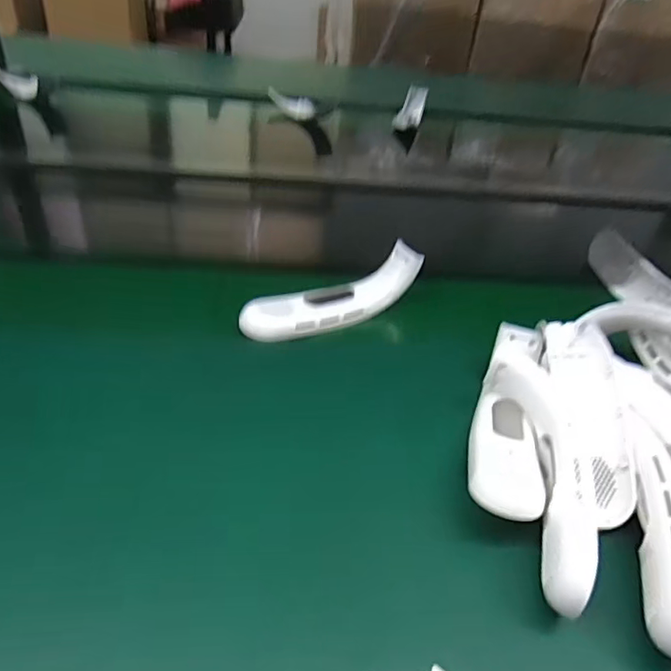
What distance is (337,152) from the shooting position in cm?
188.6

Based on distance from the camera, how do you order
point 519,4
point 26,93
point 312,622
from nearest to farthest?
point 312,622, point 26,93, point 519,4

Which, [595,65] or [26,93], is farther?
[595,65]

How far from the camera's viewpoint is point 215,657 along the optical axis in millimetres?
321

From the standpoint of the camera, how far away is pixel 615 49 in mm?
1726

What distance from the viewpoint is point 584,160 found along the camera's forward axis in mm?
1966

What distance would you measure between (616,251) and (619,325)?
0.768ft

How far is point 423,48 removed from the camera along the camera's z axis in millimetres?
1686

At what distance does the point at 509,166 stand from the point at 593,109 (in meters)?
0.314

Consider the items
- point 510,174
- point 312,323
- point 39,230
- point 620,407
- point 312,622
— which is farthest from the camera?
point 510,174

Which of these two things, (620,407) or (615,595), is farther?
(620,407)

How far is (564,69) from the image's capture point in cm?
176.8

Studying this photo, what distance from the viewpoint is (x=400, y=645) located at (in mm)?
339

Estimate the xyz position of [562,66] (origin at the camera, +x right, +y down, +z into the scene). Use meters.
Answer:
(0.729, -0.865, 1.762)

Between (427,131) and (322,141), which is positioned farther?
(427,131)

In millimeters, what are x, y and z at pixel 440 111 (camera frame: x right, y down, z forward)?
(353, -751, 1840)

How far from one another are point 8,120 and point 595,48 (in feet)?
5.525

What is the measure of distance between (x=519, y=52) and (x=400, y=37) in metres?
0.394

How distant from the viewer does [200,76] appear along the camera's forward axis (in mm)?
1572

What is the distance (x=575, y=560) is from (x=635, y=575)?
0.066 metres

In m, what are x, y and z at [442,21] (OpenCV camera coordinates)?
(0.319, -0.942, 1.642)

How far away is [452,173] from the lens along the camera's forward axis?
203.7 centimetres

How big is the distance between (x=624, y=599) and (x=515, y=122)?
1827 mm
